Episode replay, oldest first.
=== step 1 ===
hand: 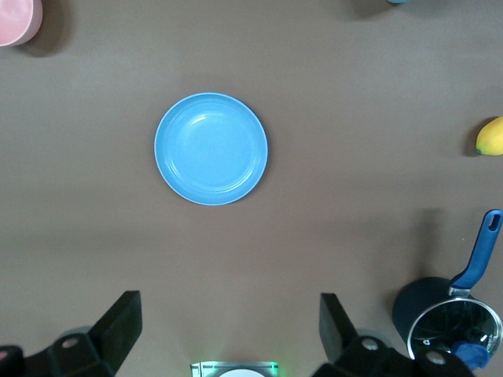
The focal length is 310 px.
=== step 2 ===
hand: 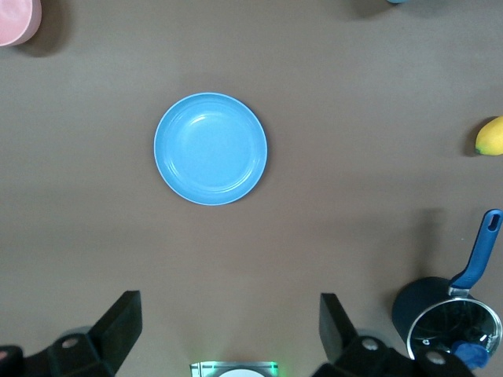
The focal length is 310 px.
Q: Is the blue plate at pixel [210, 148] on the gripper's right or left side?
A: Pretty sure it's left.
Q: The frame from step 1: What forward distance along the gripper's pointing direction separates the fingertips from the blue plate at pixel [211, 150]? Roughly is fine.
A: 401 mm from the fingertips.
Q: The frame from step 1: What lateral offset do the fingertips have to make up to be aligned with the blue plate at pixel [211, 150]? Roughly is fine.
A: 61 mm left, roughly.
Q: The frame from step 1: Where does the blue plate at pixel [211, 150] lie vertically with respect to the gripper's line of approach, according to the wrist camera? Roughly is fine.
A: 85 mm up in the tool frame.
